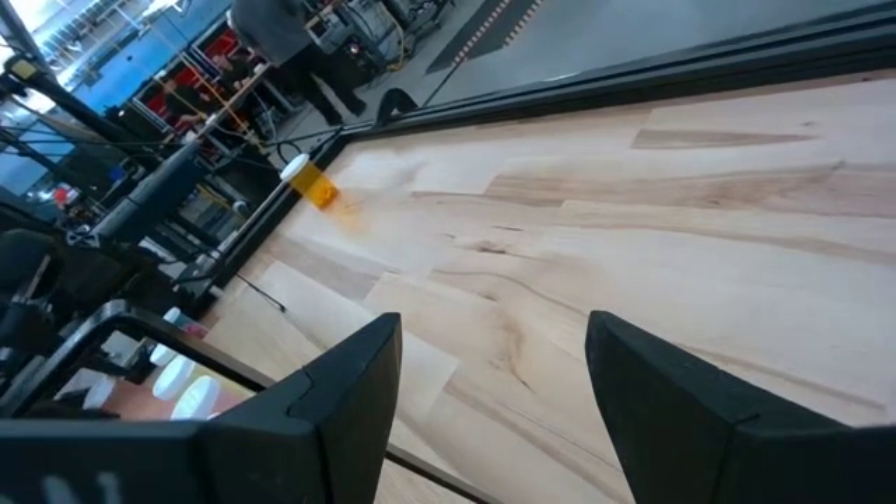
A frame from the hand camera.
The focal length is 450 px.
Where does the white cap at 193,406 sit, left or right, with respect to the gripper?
left
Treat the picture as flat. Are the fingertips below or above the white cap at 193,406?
above
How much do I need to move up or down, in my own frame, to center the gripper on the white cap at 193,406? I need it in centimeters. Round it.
down 12
